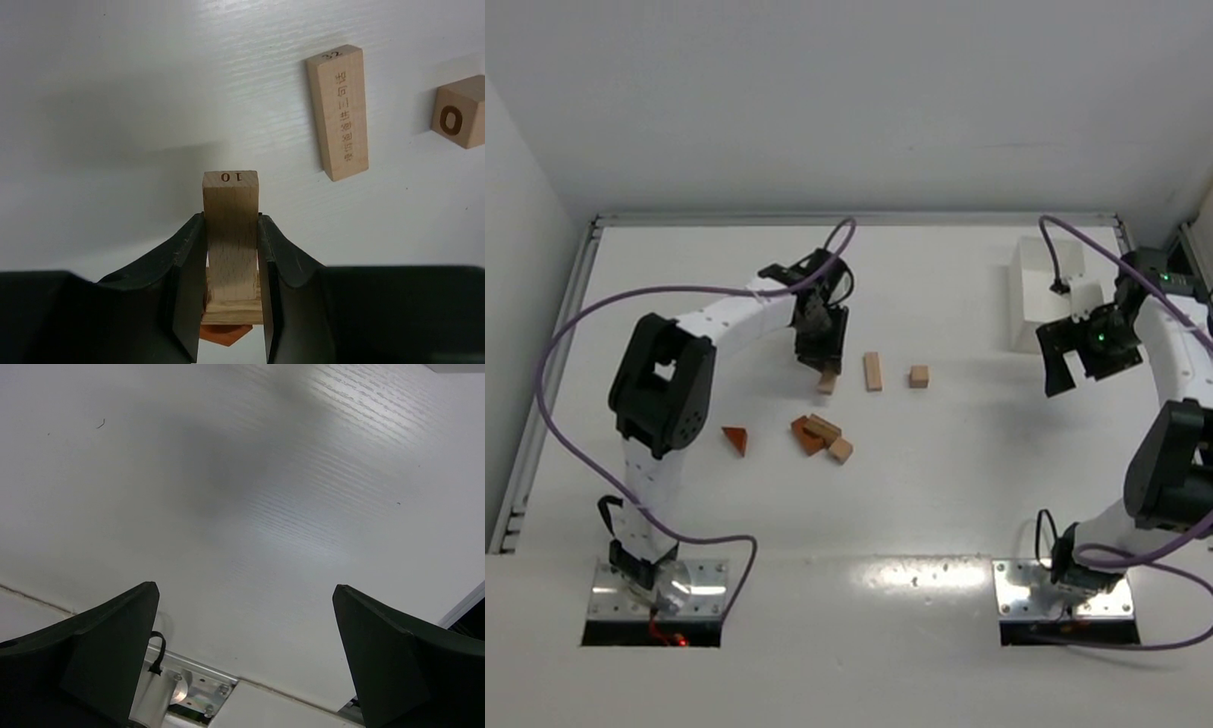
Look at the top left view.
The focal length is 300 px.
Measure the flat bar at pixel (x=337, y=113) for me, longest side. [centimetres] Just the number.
7.5
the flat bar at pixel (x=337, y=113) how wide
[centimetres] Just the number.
2.8
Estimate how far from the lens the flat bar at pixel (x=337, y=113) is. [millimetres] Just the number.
160
